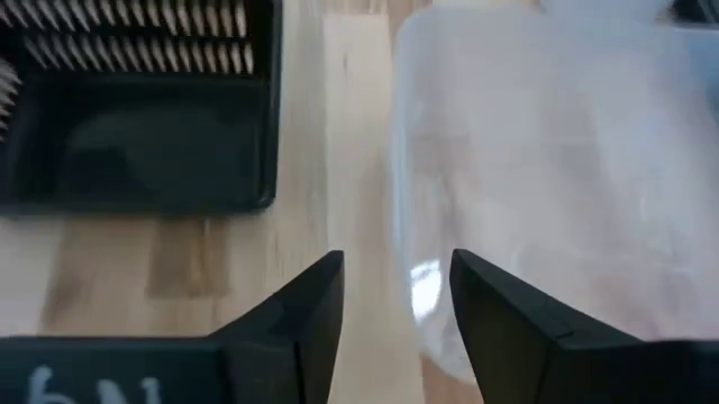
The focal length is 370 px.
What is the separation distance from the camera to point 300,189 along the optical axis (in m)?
0.21

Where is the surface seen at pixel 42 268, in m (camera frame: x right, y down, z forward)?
(-0.158, 0.032, 0.177)

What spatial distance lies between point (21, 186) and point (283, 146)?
13.8 cm

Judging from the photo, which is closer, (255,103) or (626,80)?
(255,103)

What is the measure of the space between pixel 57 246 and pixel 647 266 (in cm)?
33.0

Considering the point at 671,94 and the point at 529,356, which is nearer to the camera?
the point at 529,356

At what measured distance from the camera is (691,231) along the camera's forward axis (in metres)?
0.23

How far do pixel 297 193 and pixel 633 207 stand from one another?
21.4 centimetres

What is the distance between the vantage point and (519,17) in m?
0.28

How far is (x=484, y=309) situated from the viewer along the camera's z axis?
82 millimetres

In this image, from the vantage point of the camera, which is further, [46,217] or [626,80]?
[626,80]

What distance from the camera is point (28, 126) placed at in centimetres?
20.2

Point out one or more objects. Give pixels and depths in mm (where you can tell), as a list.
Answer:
- clear basket [539, 168]
- black basket [134, 112]: 213 mm

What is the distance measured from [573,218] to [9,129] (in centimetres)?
33.3

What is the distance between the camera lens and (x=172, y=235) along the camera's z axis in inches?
7.47

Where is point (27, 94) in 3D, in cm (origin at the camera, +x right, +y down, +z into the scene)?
(-19.5, -6.4, 20.9)

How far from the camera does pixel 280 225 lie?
0.652 ft

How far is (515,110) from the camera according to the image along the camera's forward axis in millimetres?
248
